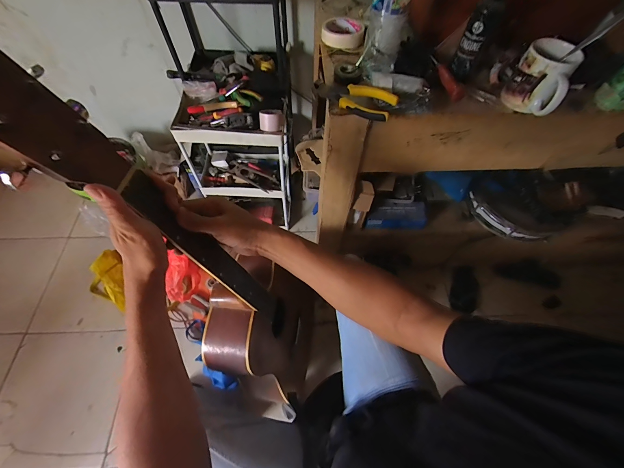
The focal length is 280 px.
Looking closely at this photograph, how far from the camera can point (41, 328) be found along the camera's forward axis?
3.432 feet

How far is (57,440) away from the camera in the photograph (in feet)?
2.91

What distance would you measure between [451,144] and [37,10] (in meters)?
1.22

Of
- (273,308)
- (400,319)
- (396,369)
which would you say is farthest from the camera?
(273,308)

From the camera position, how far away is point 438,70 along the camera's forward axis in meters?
0.55

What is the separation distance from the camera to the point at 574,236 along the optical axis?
98.7 cm

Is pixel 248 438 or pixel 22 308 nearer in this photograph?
pixel 248 438

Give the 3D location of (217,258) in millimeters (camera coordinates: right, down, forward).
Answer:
(-152, 40, 456)

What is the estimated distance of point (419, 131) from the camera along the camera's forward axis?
0.56 meters

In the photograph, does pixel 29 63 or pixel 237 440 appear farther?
pixel 29 63

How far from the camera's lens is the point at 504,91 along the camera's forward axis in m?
0.53

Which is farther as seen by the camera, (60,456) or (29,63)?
(29,63)

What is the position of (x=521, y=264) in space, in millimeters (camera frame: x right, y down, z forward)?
(801, 116, 1083)

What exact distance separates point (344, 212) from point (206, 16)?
729 mm

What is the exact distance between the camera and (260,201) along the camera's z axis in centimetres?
123.2

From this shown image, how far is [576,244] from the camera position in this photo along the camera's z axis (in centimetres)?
102.0

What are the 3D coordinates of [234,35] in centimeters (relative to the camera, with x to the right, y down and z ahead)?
(-24.8, -63.3, 89.9)

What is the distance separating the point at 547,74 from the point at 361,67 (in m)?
0.31

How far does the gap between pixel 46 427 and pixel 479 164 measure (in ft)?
4.86

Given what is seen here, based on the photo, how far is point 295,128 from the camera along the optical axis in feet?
4.03

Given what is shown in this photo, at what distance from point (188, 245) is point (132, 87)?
1.01 m

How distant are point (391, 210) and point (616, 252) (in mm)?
919

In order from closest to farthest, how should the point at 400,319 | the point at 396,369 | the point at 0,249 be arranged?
1. the point at 400,319
2. the point at 396,369
3. the point at 0,249
